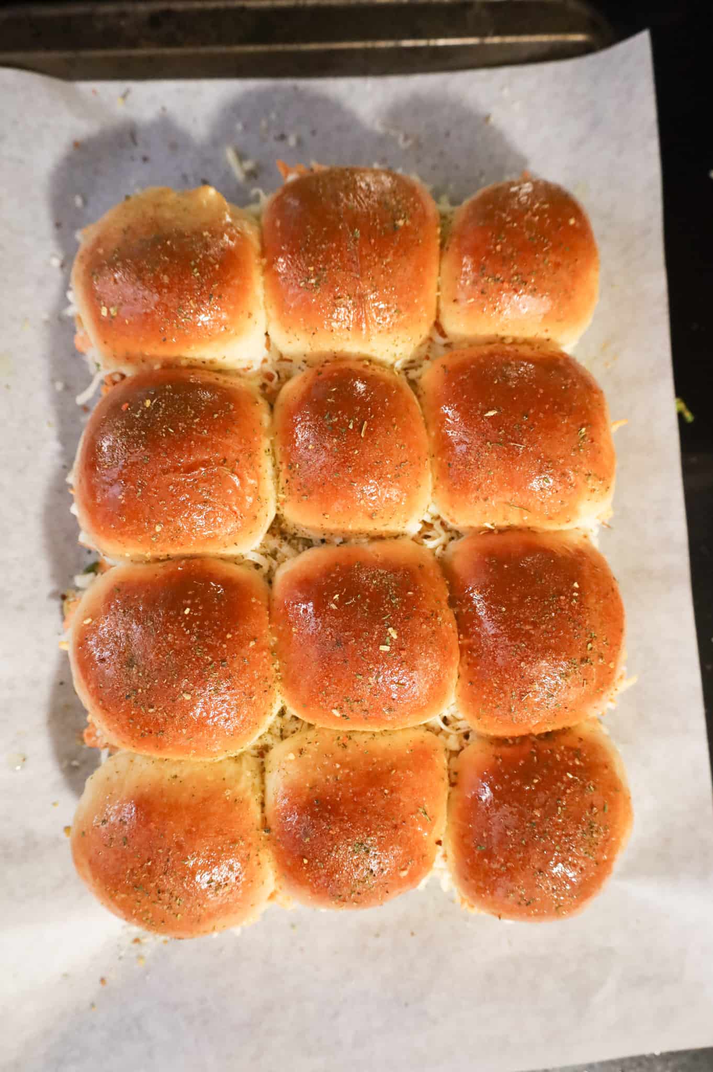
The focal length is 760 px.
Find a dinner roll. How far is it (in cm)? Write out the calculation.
Position in the image: (534, 631)
Opposite edges: (521, 532), (545, 729)
Span in the image = sqrt((545 - 521)^2 + (729 - 532)^2) = 198 px
True span: about 6.2 cm
Depth = focal length * true span / span in the image = 760 * 6.2 / 198 = 23.8 cm
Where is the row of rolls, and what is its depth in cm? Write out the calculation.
Position in the image: (377, 612)
Opposite edges: (339, 172), (350, 907)
Span in the image = sqrt((350 - 339)^2 + (907 - 172)^2) = 735 px
True span: about 23.0 cm
Depth = focal length * true span / span in the image = 760 * 23.0 / 735 = 23.8 cm
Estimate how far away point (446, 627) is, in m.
0.23
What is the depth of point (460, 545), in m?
0.25
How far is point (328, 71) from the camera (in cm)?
29.2
